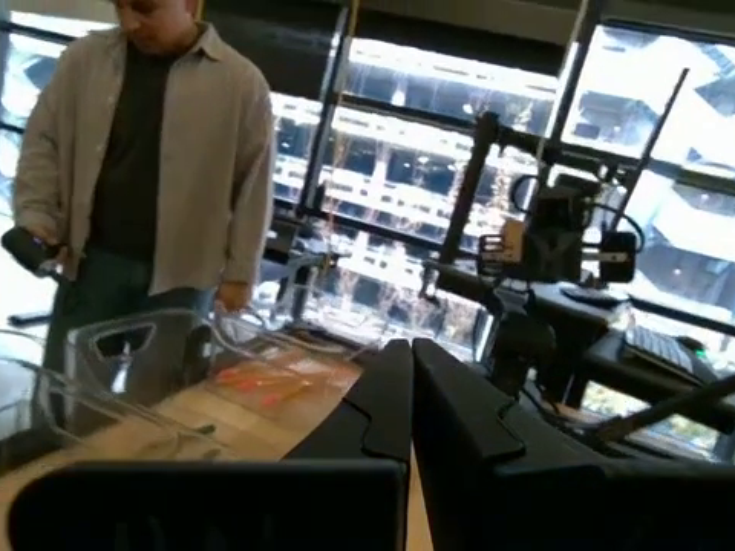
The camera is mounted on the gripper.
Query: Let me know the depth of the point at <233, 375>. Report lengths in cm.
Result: Looks like 64.4 cm.
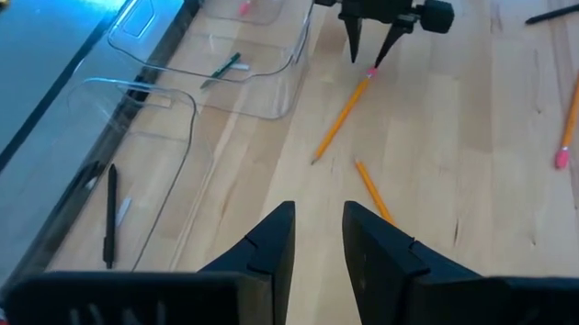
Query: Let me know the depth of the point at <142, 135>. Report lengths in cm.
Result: Looks like 44.7 cm.
